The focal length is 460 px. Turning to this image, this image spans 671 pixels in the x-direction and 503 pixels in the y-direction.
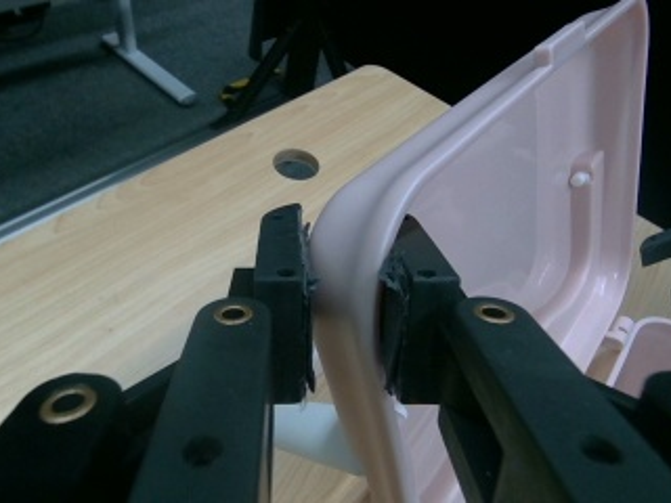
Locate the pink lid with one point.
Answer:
(508,242)

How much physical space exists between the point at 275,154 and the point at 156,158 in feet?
3.279

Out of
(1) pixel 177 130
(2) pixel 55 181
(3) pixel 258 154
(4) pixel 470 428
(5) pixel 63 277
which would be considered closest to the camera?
(4) pixel 470 428

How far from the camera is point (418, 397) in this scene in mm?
89

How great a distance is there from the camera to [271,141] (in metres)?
0.497

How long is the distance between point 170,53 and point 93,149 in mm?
608

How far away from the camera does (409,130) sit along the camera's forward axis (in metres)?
0.558

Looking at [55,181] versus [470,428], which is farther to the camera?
[55,181]

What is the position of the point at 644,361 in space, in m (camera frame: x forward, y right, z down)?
(0.276, 0.178, 0.064)

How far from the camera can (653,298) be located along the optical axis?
0.452 m

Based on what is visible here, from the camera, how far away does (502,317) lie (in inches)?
3.05

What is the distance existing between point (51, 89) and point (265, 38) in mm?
738

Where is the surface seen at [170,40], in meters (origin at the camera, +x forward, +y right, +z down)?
(1.757, -0.658, -0.843)

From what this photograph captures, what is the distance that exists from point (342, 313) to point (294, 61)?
1554 millimetres

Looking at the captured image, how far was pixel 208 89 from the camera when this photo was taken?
5.273 ft

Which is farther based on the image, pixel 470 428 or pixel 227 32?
pixel 227 32

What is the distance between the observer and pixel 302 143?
50.4 centimetres

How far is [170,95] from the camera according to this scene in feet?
4.929
